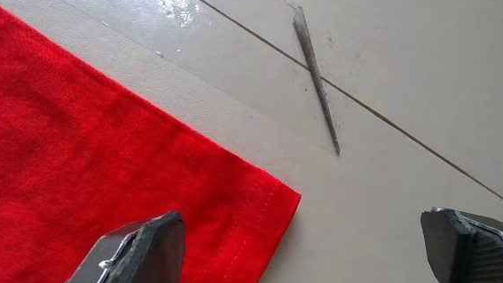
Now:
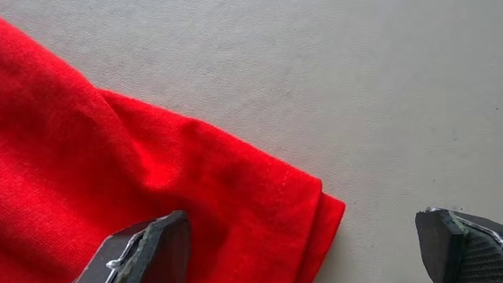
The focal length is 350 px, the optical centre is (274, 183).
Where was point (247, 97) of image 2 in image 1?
hidden
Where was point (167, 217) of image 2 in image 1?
on the gripper
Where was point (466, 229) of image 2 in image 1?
on the gripper
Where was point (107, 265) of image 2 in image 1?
on the gripper
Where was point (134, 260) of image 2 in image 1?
on the gripper
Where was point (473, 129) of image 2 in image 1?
out of view
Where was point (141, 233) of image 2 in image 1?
on the gripper
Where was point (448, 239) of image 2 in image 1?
on the gripper
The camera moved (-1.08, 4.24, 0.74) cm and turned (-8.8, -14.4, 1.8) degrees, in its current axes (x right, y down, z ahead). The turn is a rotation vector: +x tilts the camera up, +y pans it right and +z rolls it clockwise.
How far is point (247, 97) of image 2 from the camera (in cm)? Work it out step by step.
Match in image 1: hidden, so can't triangulate
Estimated depth ~ 12.4 cm
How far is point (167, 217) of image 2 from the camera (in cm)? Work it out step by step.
Match in image 1: it moves with the camera, so can't triangulate
Estimated depth ~ 8.8 cm
